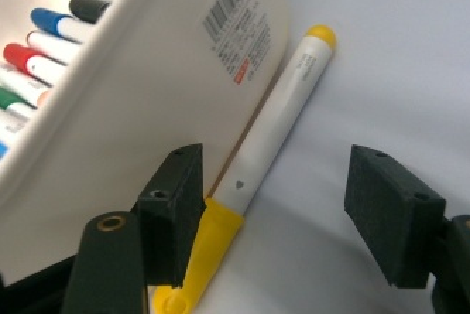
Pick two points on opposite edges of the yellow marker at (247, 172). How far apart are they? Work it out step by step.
Real span ~ 1.4 cm
Opposite edges: (231, 164), (262, 181)
Span in pixels = sqrt((262 - 231)**2 + (181 - 164)**2) = 35 px
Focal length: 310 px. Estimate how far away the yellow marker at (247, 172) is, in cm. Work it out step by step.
Distance from the camera = focal length * real span / span in pixels = 310 * 1.4 / 35 = 12.4 cm
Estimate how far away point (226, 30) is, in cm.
9.6
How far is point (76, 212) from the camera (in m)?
0.07
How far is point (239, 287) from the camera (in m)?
0.12
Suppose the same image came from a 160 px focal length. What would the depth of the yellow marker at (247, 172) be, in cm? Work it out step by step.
Distance from the camera = focal length * real span / span in pixels = 160 * 1.4 / 35 = 6.4 cm
